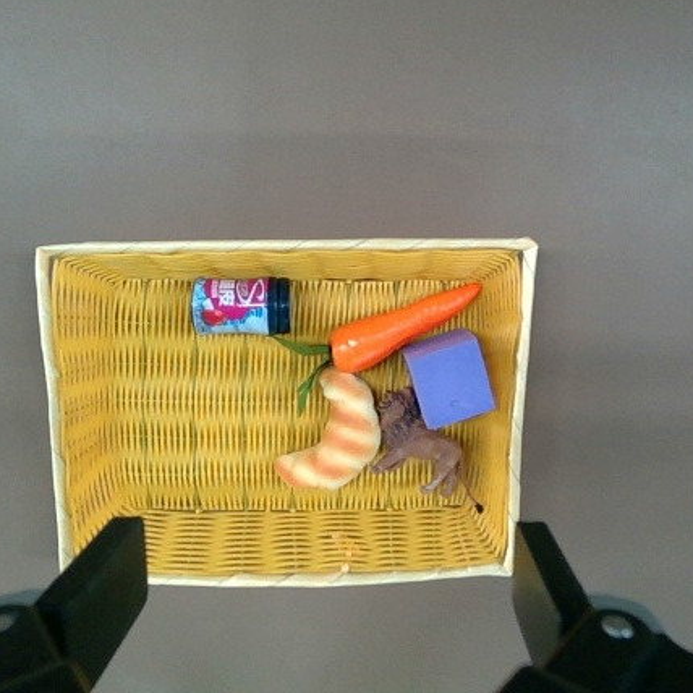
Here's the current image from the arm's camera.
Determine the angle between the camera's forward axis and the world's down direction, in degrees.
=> 12
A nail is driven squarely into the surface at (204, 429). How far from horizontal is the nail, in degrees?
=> 89
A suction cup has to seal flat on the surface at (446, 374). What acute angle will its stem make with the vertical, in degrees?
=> 7
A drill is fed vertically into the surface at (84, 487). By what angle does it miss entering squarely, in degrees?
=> 70
